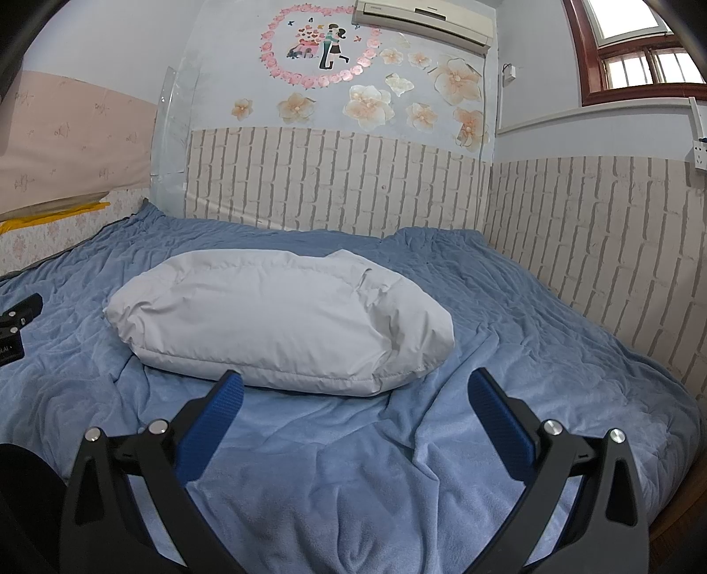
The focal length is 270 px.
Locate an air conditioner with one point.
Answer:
(423, 22)

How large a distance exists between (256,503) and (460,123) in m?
1.895

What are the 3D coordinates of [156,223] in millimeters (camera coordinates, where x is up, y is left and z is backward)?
(393, 1121, -1215)

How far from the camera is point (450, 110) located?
4.414ft

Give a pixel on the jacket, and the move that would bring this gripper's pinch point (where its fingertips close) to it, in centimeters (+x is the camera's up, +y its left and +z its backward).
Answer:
[278,322], offset (-0.1, 9.8, -20.9)

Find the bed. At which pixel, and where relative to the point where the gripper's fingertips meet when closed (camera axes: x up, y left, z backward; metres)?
(530, 353), offset (-0.106, -0.412, -0.401)

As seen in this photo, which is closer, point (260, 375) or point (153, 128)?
point (260, 375)

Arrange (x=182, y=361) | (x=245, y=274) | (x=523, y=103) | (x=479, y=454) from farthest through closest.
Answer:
(x=523, y=103) > (x=245, y=274) > (x=182, y=361) > (x=479, y=454)

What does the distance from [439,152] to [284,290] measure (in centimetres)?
150.7

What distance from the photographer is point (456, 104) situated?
1.330 meters

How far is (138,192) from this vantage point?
1147 mm

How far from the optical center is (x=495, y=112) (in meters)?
1.350

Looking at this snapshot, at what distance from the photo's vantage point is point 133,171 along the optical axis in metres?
1.053

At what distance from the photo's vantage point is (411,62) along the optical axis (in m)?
1.206

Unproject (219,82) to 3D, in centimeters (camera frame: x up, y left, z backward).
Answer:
(129.8, 82.9, -115.3)

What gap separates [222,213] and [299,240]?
617 millimetres

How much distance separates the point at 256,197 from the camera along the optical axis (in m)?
1.458

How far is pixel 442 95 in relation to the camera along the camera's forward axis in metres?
1.303

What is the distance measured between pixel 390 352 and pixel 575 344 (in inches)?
24.99

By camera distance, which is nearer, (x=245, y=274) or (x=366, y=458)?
(x=366, y=458)
